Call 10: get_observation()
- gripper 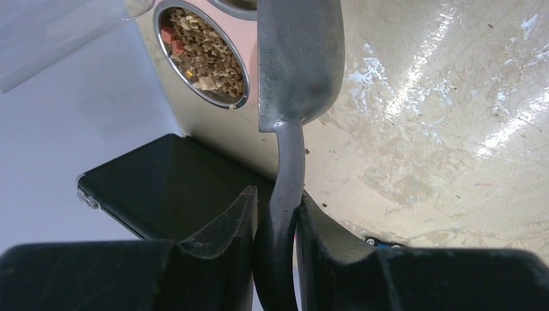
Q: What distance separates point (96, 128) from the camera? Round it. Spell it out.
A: fifty centimetres
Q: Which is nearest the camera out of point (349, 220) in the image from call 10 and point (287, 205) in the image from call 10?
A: point (287, 205) in the image from call 10
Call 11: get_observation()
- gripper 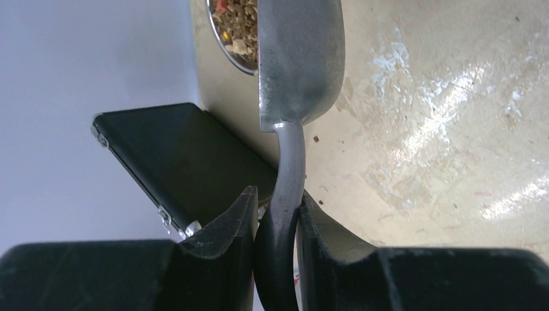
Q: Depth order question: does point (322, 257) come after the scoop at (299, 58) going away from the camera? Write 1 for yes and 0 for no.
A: 0
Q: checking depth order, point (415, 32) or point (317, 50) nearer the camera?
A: point (317, 50)
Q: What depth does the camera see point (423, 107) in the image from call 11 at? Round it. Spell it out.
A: twenty-eight centimetres
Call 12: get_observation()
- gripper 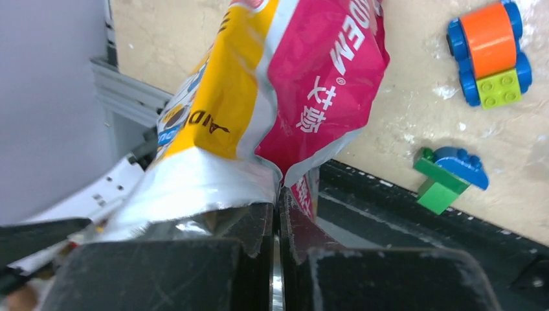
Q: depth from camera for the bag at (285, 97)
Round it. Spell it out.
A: seventeen centimetres
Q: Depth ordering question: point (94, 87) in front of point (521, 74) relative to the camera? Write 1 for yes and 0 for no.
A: 0
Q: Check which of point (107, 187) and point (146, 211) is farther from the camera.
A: point (107, 187)
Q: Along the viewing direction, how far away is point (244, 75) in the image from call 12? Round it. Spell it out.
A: fifteen centimetres
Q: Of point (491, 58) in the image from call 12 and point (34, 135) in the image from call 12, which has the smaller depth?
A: point (491, 58) in the image from call 12
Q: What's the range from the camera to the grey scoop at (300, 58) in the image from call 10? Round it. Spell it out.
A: twelve centimetres
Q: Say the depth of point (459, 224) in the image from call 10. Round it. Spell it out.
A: thirty-five centimetres
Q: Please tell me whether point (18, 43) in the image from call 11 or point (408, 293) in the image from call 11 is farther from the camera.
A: point (18, 43) in the image from call 11
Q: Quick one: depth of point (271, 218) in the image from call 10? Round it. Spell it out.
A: eleven centimetres
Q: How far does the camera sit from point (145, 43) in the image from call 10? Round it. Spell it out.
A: forty-seven centimetres
